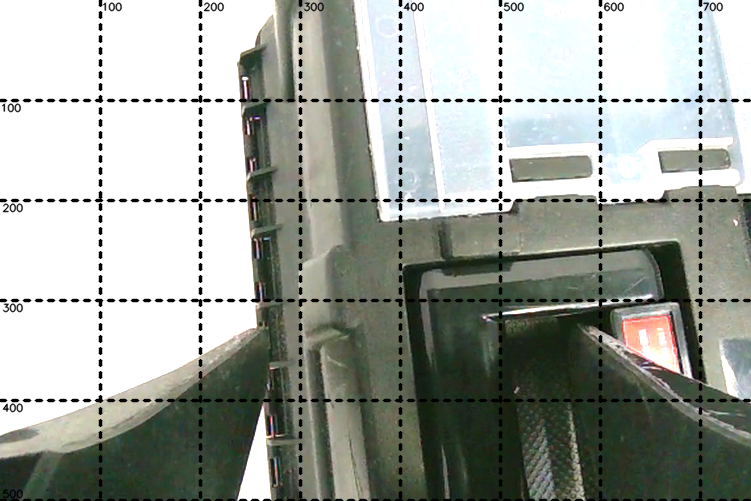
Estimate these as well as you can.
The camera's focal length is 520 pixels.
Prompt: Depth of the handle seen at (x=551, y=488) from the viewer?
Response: Roughly 5.2 in

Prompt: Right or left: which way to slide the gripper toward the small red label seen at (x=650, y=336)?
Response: Right

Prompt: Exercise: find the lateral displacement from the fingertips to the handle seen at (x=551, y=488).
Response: Right by 1.4 in

